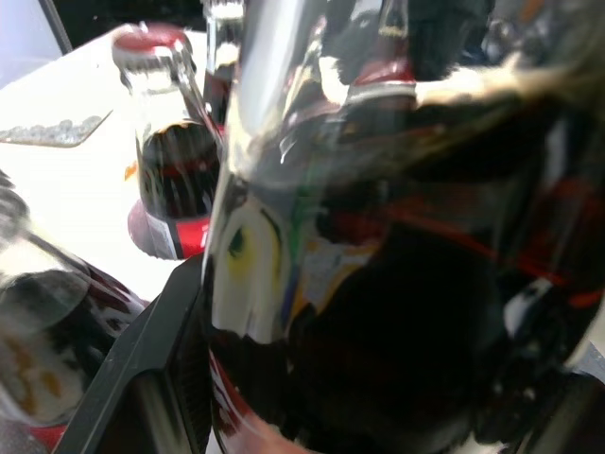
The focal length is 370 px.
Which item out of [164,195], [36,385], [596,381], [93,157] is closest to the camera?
[596,381]

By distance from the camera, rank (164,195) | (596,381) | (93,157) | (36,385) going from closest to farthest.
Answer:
1. (596,381)
2. (36,385)
3. (164,195)
4. (93,157)

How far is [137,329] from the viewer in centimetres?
6.5

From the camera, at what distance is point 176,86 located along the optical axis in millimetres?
148

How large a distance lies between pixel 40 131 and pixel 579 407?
1.797ft

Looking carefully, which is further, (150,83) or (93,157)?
(93,157)

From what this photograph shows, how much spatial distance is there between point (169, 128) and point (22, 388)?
0.105 metres

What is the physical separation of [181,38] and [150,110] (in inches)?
1.21

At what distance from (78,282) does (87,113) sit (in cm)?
46.2

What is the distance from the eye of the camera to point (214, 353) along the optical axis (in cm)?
6.6

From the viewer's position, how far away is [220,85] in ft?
0.774

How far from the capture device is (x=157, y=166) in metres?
0.165

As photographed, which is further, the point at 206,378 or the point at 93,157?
the point at 93,157

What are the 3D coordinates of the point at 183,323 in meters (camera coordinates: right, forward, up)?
(-0.020, 0.064, -0.017)

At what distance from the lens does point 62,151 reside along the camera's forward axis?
42.8 centimetres

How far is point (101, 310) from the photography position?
0.387ft

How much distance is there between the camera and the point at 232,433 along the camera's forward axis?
0.222 feet

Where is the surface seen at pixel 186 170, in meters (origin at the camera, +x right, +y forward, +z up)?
(-0.052, 0.167, 0.026)

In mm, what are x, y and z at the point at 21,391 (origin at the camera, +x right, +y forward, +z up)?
(-83, 108, -48)

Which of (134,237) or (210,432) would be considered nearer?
(210,432)

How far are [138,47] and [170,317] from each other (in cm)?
11.5

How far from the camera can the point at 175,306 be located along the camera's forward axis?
68 mm
